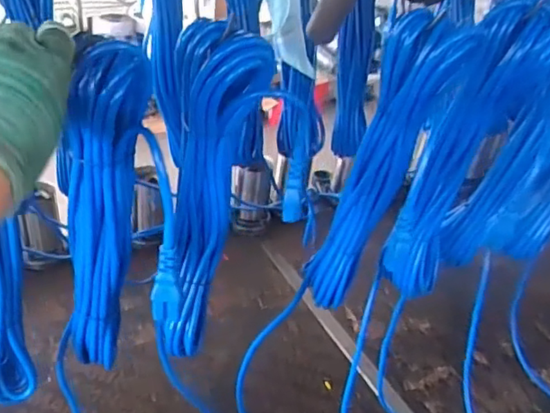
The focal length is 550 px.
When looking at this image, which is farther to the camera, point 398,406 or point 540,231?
point 398,406

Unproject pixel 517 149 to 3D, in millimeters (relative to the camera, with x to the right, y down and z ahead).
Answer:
(278, -62, 717)

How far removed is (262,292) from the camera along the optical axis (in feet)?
3.909

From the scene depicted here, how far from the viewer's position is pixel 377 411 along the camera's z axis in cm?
95.3

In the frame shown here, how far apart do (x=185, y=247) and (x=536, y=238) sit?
503 millimetres

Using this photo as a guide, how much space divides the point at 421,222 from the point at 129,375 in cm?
60.0

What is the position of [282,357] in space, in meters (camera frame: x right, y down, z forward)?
(0.012, 0.290, 1.043)

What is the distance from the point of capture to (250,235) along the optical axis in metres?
1.414

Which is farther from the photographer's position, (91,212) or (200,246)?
(200,246)

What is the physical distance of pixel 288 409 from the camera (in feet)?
3.093

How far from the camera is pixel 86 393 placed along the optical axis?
91.7cm

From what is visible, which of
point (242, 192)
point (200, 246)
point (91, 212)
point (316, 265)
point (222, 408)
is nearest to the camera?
point (91, 212)

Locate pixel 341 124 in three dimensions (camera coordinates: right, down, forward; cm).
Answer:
(10.9, -13.8, 101.9)

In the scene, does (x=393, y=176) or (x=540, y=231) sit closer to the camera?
(x=393, y=176)

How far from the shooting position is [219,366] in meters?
1.004

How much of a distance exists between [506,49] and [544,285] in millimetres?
713

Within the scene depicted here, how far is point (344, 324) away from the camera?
3.723 ft

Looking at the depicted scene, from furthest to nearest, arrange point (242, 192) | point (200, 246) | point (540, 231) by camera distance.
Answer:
point (242, 192) > point (540, 231) > point (200, 246)

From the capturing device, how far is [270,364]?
1.025m

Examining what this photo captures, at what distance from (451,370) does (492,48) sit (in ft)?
2.235

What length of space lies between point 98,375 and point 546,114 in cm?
79.2

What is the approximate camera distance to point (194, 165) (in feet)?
1.638

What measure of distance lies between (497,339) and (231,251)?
58.9 cm
